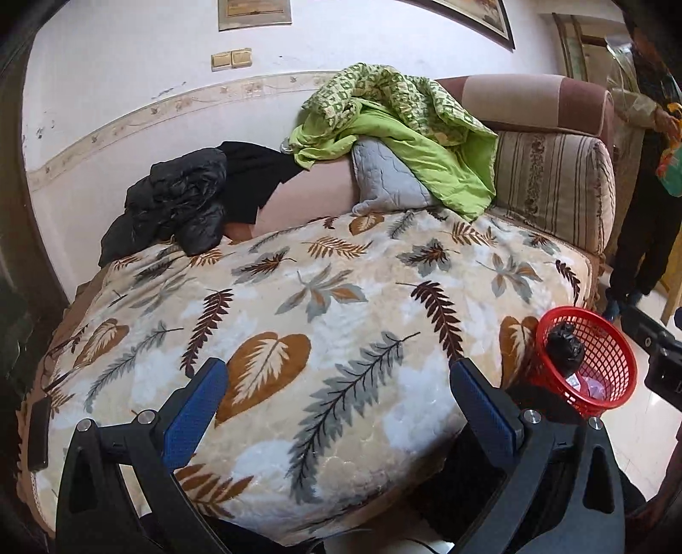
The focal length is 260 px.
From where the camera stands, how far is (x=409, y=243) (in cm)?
61.7

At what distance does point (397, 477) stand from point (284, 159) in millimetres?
933

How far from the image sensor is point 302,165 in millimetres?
843

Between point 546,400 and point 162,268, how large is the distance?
2.704 feet

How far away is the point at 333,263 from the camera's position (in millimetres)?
541

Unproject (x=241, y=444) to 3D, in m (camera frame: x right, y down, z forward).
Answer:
(-0.103, 0.169, 0.224)

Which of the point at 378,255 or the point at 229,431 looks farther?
the point at 378,255

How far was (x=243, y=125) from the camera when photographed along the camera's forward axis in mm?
882

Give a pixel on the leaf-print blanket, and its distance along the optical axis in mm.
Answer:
[324,324], 387 mm

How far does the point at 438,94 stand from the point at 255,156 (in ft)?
2.35

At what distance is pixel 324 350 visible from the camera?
1.112 ft

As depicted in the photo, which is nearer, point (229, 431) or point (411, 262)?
point (229, 431)

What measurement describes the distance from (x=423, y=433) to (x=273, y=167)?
0.86 m

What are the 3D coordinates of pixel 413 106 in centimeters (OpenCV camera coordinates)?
(28.1, -67.6, 80.4)

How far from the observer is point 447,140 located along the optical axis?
811 mm

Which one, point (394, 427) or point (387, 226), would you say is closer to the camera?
point (394, 427)

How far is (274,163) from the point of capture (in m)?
0.82

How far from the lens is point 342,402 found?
0.27 metres
